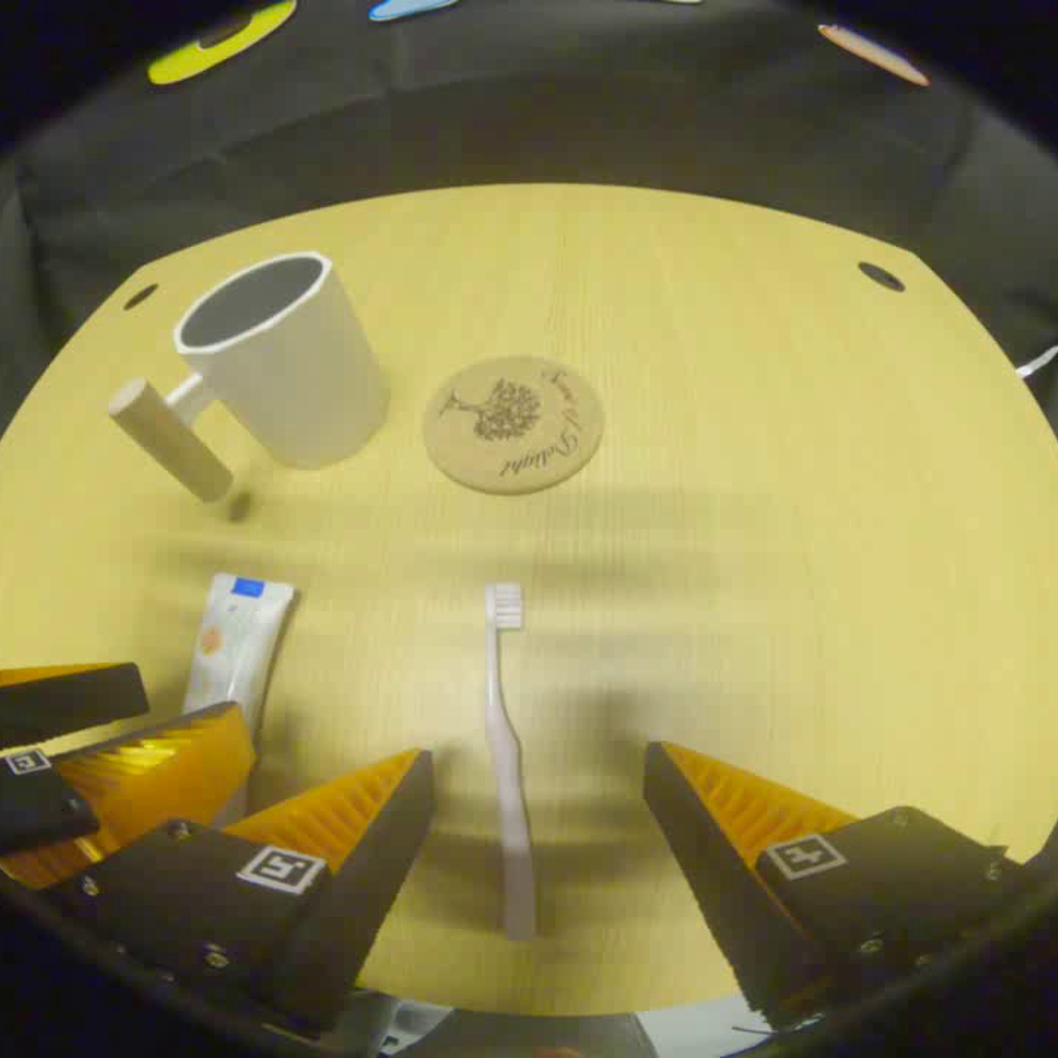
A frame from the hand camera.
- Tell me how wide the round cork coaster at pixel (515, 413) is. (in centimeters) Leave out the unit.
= 9.9
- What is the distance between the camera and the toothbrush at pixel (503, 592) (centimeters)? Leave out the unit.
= 22.0
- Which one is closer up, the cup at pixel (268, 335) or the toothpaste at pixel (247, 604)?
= cup
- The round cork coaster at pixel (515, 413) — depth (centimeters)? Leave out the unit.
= 25.3
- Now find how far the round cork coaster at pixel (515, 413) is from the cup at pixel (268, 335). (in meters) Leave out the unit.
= 0.141
